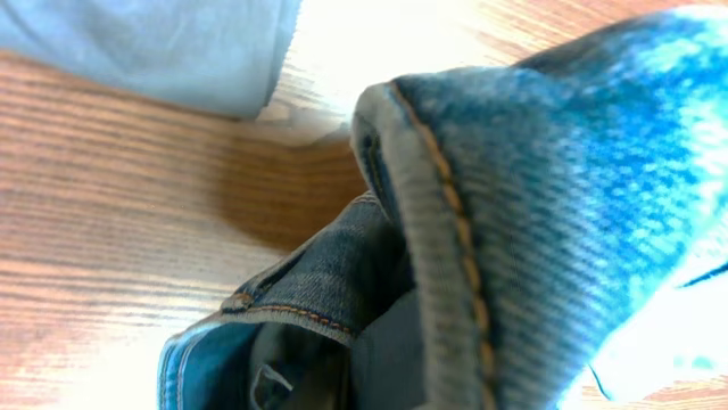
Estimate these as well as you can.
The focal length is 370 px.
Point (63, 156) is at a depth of 20.6cm.
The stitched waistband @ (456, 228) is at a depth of 5.6cm.
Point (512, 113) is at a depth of 6.3cm.
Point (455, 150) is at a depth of 6.0cm.
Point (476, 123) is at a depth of 6.2cm.
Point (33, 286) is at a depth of 21.3cm.
